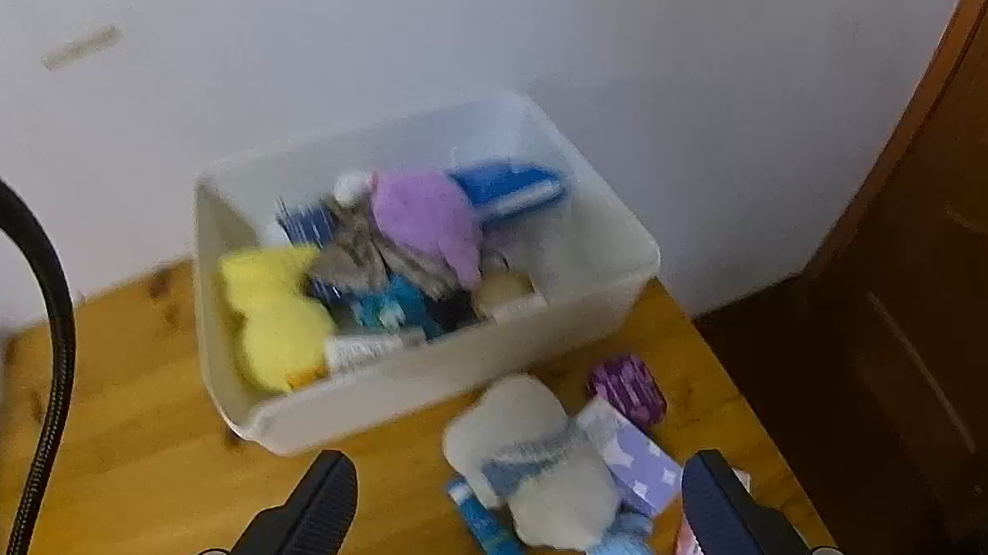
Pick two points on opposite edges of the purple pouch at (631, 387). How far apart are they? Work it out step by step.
True size ≈ 5.9 cm
Endpoints: (597, 364), (666, 412)
Size in the image = sqrt((666 - 597)^2 + (412 - 364)^2) = 84 px
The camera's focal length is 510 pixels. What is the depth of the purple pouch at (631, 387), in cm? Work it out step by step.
Depth = focal length * true size / size in the image = 510 * 5.9 / 84 = 35.8 cm
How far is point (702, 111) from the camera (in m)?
0.553
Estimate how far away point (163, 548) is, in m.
0.263
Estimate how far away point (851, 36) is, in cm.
51.1
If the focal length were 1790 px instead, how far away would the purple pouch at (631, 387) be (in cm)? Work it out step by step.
Depth = focal length * true size / size in the image = 1790 * 5.9 / 84 = 125.7 cm
